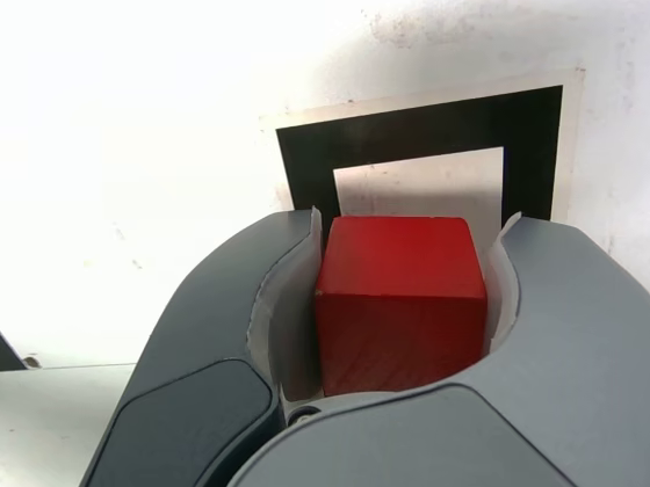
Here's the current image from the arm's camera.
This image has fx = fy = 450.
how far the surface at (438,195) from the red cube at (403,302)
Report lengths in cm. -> Between the surface at (438,195) and the red cube at (403,302), the distance is 7.7 cm.
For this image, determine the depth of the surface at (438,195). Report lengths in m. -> The surface at (438,195) has a depth from the camera of 0.173 m.
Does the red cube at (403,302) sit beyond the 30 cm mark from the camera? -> no
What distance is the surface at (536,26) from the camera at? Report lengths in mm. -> The z-distance from the camera to the surface at (536,26) is 141 mm.
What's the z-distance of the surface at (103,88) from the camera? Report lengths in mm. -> The distance between the lens and the surface at (103,88) is 162 mm.
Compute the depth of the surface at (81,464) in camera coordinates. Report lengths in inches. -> The range from the camera to the surface at (81,464) is 11.5 in.
